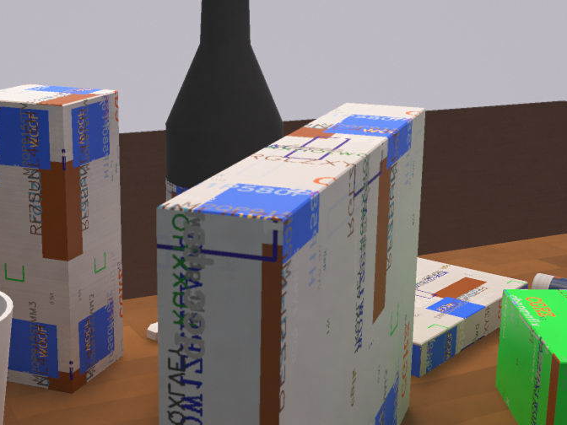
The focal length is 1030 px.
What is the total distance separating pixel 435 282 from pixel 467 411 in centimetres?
19.1

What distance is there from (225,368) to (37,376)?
0.342 meters

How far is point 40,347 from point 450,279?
354mm

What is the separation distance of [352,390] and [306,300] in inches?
4.51

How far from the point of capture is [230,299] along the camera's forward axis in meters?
0.393

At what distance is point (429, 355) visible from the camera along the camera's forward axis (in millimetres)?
745

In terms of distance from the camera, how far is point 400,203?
592 millimetres

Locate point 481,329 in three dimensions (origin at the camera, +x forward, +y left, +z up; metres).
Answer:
(0.810, -0.155, -0.091)

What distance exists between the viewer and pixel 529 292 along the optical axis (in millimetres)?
703

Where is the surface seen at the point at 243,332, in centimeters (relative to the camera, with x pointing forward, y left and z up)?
(39.5, 1.5, -4.6)

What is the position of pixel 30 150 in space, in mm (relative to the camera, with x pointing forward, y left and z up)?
(665, 163, 40)

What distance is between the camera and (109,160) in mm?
713

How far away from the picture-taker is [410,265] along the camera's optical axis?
0.644m

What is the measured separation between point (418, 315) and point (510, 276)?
21.6 cm

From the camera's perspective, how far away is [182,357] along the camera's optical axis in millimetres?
406

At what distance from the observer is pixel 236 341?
397mm

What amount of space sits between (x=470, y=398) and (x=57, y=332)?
284 millimetres

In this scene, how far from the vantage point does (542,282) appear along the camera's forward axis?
0.883 metres
